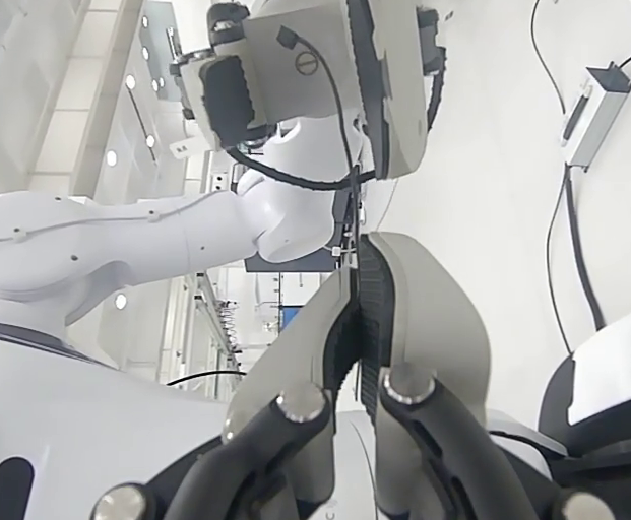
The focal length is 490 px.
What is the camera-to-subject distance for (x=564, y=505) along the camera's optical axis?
0.230 feet

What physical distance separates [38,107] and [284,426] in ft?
19.431

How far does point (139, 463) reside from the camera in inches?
14.03

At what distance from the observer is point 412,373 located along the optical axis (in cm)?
8.8

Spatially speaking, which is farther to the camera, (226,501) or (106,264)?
(106,264)

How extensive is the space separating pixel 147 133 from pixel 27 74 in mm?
1525

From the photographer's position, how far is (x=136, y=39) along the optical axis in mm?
5946

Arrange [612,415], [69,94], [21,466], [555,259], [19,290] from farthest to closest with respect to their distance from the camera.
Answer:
[69,94]
[555,259]
[612,415]
[19,290]
[21,466]

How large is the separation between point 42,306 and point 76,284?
3.9 cm

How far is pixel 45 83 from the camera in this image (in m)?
5.083

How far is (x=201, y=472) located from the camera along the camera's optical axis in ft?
0.234

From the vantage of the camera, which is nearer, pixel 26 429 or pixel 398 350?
pixel 398 350

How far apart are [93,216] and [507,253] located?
1.620 m

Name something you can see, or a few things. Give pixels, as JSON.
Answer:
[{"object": "thin black zip tie", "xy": [290, 39]}]

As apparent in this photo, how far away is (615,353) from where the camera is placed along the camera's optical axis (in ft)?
2.466

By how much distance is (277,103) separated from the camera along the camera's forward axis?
0.606 ft

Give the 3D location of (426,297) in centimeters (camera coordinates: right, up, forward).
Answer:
(2.4, -0.7, 10.1)

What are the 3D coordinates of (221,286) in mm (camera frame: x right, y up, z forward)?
(-1062, -279, 5643)
